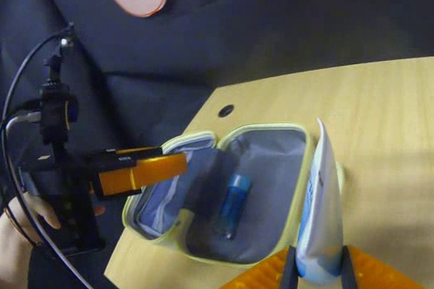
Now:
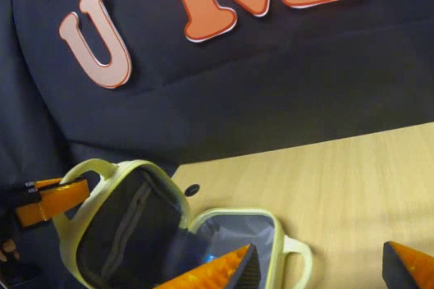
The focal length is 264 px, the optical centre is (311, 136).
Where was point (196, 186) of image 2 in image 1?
[231, 107]
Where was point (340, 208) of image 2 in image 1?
[375, 130]
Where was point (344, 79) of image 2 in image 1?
[387, 0]
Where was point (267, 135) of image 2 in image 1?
[306, 56]
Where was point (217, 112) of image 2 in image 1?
[256, 33]
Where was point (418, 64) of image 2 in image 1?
out of view
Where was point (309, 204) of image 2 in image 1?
[344, 124]
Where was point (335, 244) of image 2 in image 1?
[365, 166]
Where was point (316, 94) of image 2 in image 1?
[357, 15]
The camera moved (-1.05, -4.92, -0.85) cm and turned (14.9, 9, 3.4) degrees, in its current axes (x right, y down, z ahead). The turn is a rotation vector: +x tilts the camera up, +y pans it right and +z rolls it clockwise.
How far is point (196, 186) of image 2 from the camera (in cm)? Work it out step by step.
In image 1: (231, 107)
Lens distortion: too large to triangulate
Depth by eye ≈ 70.0 cm
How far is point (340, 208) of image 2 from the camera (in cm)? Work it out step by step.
In image 1: (375, 130)
Lens distortion: too large to triangulate
Depth by eye ≈ 50.0 cm
